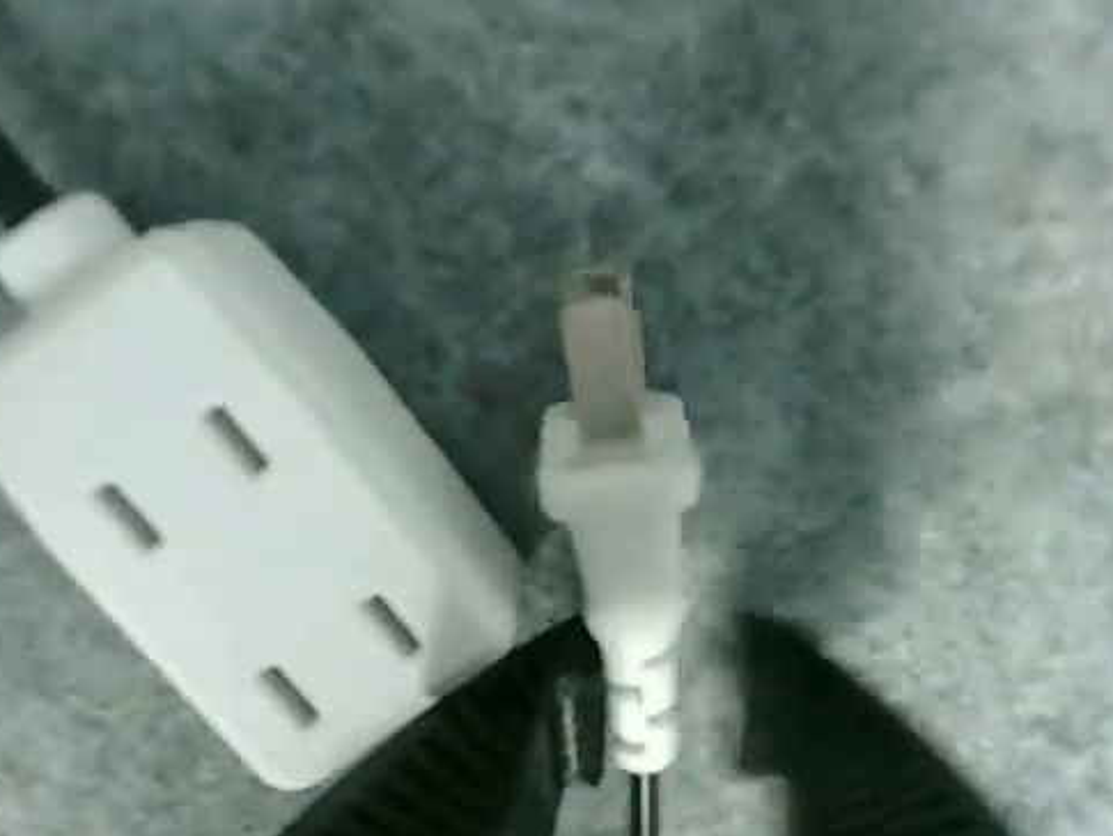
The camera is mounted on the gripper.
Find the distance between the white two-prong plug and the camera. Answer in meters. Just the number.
0.085
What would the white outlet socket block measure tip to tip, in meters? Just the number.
0.056
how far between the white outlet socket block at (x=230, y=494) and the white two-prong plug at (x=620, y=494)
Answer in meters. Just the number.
0.035
